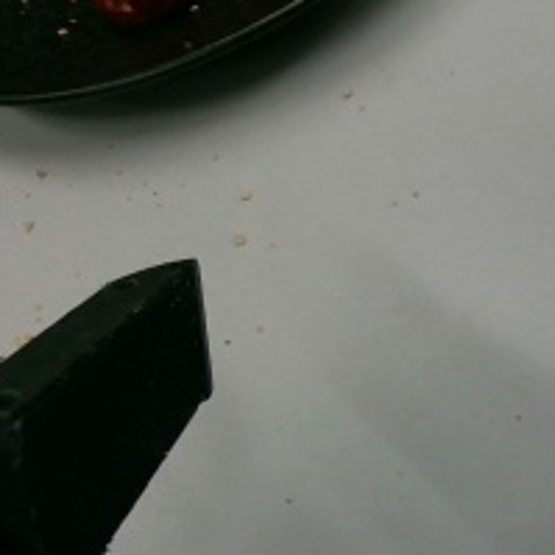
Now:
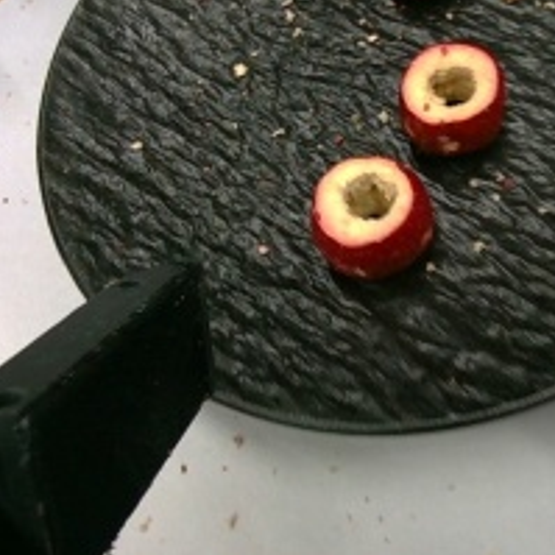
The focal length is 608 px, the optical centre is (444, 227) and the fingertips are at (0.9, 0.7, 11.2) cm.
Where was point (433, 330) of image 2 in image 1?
[189, 35]
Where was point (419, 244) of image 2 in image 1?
out of view
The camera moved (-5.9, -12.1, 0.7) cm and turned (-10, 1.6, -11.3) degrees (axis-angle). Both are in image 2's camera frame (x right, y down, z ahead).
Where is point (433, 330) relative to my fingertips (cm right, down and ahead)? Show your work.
Same point in image 1: (189, 35)
Lens distortion: small
With the camera's turn undone = (189, 35) rotated by (10, -1.6, 11.3) degrees = (204, -147)
Shift in y = -147 - 330 = -477 px
Pixels from centre = -147 - 227 = -374 px
Depth = (focal length * move down - pixels from centre * move ahead) / shift = (608 * (-12.1) - (-374) * 0.7) / (-477) = (-7356.8 - (-261.8)) / (-477) = -7095 / (-477) = 14.9 cm
Right of the camera = (x - centre x) * depth / focal length = (433 - 444) * 14.9 / 608 = -0.3 cm
Down from the camera = (y - centre y) * depth / focal length = (330 - 227) * 14.9 / 608 = 2.5 cm
From the fingertips = (right, down, depth) - fingertips = (-0.3, 2.5, 14.9) - (0.9, 0.7, 11.2) = (-1.2, 1.8, 3.7) cm
If I closed now, would that point be between the fingertips? no
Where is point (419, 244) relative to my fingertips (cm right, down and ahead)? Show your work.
Same point in image 1: out of view, so can't triangulate
Depth by eye: about 15.0 cm
Right of the camera = (x - centre x) * depth / focal length = (419 - 444) * 15.0 / 608 = -0.6 cm
Down from the camera = (y - centre y) * depth / focal length = (244 - 227) * 15.0 / 608 = 0.4 cm
From the fingertips = (right, down, depth) - fingertips = (-0.6, 0.4, 15.0) - (0.9, 0.7, 11.2) = (-1.5, -0.3, 3.8) cm
If I closed now, would that point be between the fingertips? no
